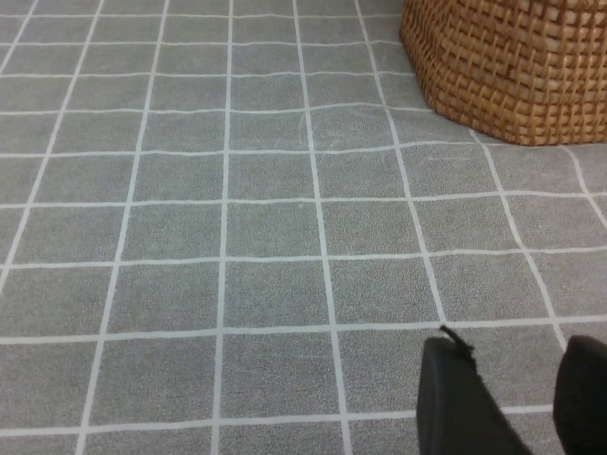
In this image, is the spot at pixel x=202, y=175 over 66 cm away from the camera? no
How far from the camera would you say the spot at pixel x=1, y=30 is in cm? 39.1 cm
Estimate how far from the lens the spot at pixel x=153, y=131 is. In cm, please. 32.3 cm
